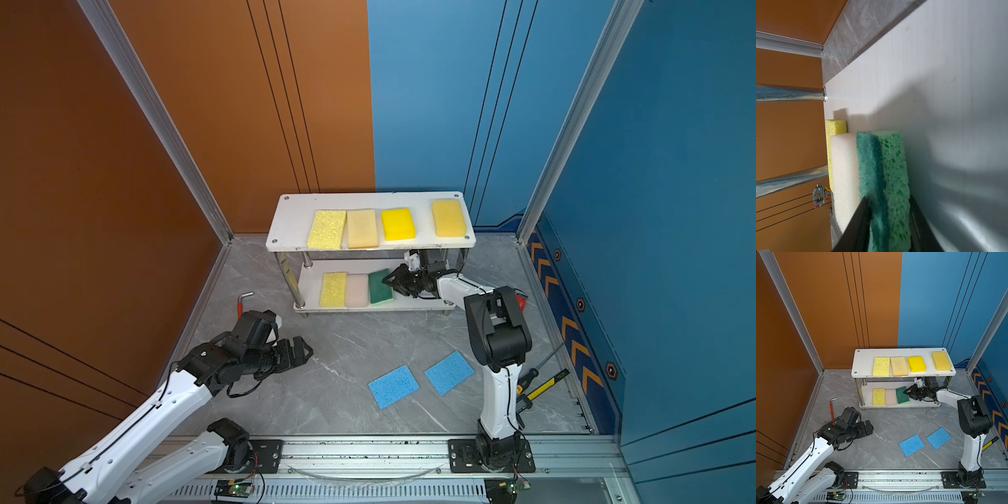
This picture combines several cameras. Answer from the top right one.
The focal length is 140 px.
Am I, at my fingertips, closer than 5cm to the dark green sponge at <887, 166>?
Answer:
yes
